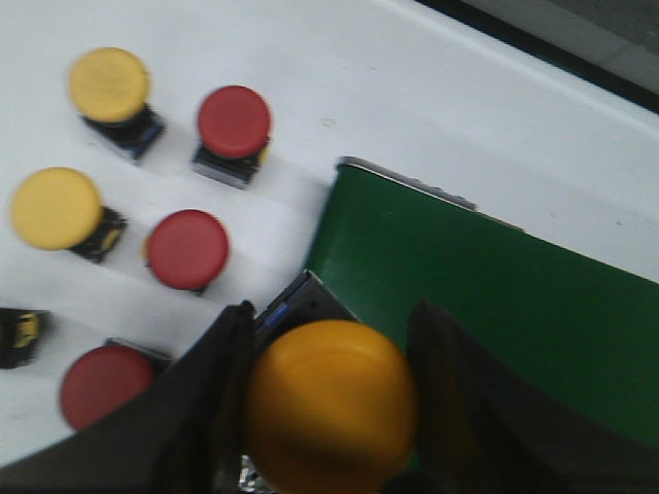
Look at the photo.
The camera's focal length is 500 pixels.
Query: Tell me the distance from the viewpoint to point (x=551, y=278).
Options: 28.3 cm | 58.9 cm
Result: 28.3 cm
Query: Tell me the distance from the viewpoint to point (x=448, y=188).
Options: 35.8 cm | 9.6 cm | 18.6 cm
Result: 35.8 cm
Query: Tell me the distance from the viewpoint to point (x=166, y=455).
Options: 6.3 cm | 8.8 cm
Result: 6.3 cm
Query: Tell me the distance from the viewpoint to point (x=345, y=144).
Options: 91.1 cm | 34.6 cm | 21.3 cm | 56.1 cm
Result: 34.6 cm
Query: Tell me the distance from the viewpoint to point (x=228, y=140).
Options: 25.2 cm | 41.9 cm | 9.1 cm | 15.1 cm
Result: 25.2 cm
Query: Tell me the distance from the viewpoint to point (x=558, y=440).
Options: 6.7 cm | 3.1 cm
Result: 6.7 cm
